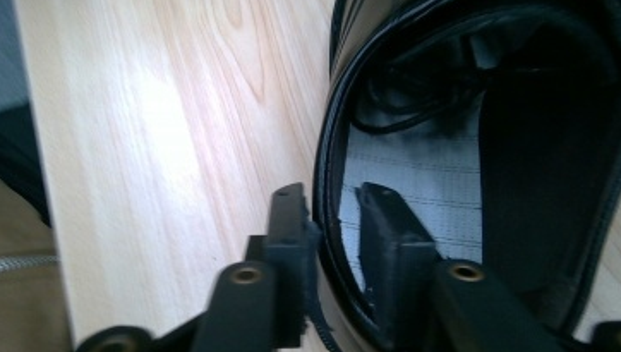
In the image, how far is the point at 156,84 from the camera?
208 millimetres

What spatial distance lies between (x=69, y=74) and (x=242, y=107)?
0.106m

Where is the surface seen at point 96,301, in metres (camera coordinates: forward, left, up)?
(0.182, 0.108, -0.063)

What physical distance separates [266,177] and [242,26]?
3.57 inches

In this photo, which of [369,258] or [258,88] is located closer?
[369,258]

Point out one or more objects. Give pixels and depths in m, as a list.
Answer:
- shoe [428,169]: 0.189 m

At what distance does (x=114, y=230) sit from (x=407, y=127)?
6.29 inches

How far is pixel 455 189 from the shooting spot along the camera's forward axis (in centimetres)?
18.6

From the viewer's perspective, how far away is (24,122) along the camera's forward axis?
0.288 m

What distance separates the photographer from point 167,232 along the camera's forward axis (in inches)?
7.39

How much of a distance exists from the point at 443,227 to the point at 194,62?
16.0 cm

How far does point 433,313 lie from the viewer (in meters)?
0.074

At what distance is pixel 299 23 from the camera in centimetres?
21.3

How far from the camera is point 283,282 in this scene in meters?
0.077

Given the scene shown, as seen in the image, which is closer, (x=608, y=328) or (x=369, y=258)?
(x=608, y=328)

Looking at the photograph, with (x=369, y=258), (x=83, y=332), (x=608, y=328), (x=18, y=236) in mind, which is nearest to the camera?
(x=608, y=328)

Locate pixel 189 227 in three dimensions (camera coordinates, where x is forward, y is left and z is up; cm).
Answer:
(18.7, 6.2, -2.6)

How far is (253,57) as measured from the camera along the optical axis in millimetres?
209
